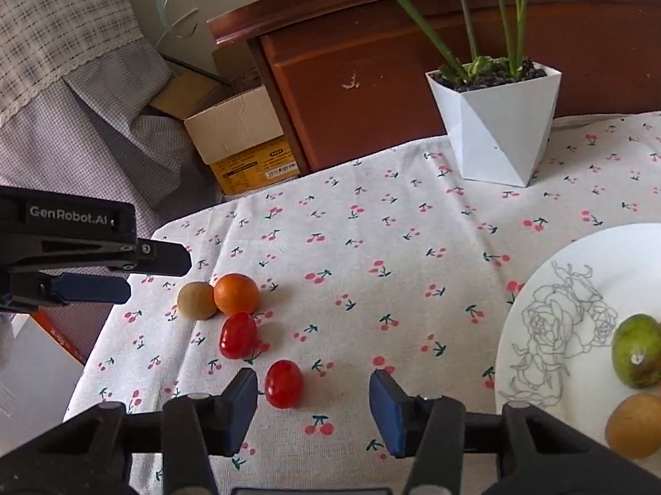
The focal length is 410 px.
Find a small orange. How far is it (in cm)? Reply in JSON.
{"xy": [236, 293], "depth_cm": 25.3}
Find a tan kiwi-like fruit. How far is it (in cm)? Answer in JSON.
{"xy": [197, 300], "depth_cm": 26.5}
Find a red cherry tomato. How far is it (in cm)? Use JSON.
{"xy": [238, 334], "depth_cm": 23.4}
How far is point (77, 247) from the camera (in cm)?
14.6
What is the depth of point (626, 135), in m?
0.273
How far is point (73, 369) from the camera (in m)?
0.410
